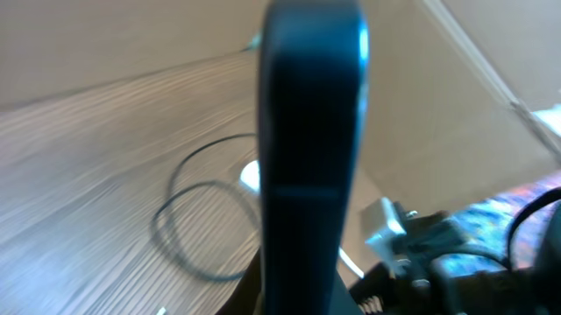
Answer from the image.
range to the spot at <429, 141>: 82.7 cm
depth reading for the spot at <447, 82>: 74.9 cm
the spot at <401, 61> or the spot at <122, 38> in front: the spot at <122, 38>
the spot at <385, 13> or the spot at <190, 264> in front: the spot at <190, 264>
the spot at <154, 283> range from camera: 39.1 cm
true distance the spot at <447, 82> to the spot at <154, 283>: 80.4 cm
